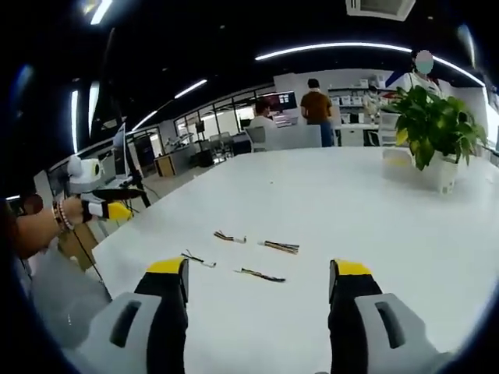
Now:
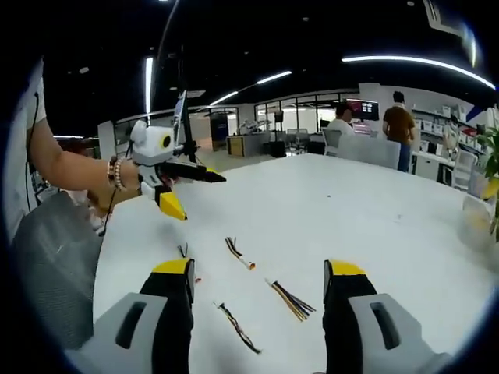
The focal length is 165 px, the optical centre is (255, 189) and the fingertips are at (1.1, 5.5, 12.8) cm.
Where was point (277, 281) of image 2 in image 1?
[267, 240]
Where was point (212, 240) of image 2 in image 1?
[203, 240]
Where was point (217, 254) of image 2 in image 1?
[214, 246]
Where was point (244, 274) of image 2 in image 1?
[240, 247]
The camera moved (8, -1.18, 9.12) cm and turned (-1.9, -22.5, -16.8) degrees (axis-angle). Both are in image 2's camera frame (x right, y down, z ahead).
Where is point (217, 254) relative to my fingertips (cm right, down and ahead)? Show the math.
In image 1: (214, 246)
Lens distortion: small
Corrected for the turn = (214, 246) rotated by (1.9, 22.5, 16.8) degrees = (266, 234)
Shift in x = 266 − 217 = 49 px
Pixels from centre = 266 − 255 = 11 px
Depth = (focal length × move right − pixels from centre × move ahead) ÷ shift = (165 × 8 − 11 × 9.12) ÷ 49 = (1320 − 100.32) ÷ 49 = 1219.68 ÷ 49 = 24.9 cm
Right of the camera ≈ -6.1 cm
Down from the camera ≈ 10.6 cm
Offset = (right, down, depth) − fingertips = (-6.1, 10.6, 24.9) − (1.1, 5.5, 12.8) = (-7.2, 5.1, 12.1) cm
Between the fingers? no
